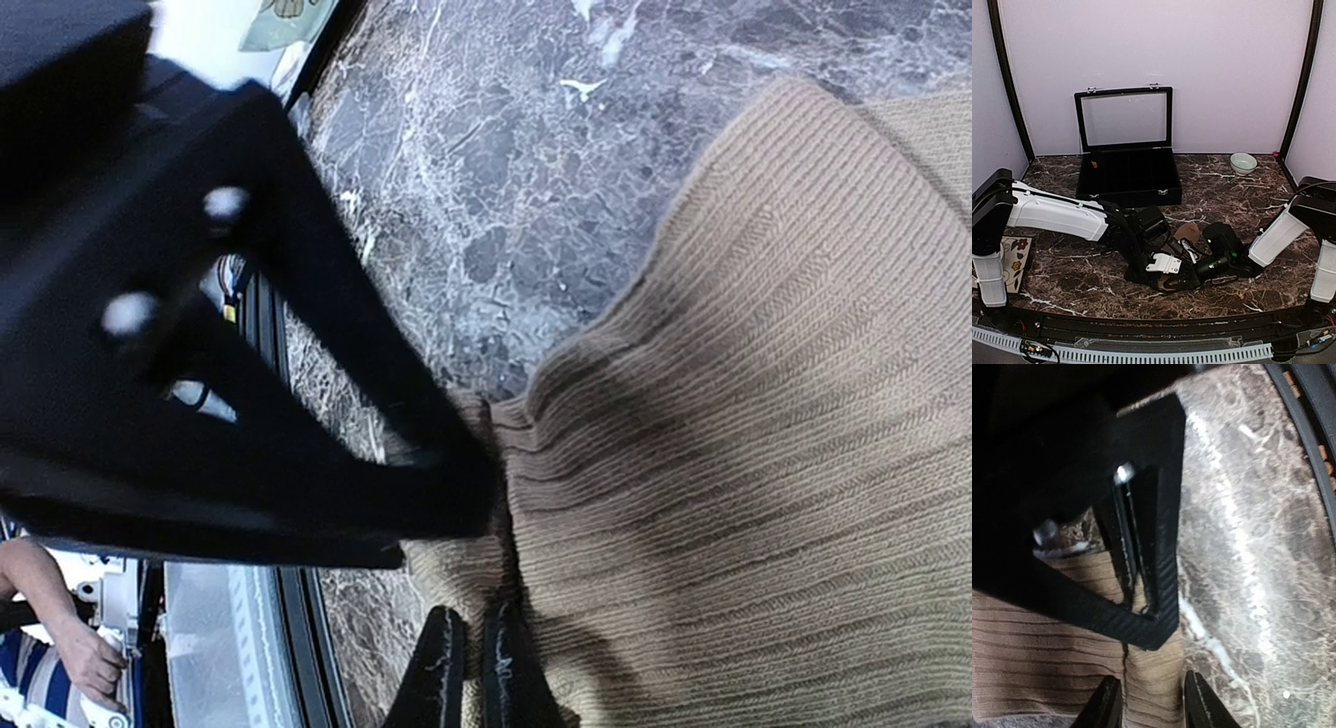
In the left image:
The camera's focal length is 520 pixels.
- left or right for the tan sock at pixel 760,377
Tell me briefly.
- To reach the tan sock at pixel 760,377, the hand has to go right.
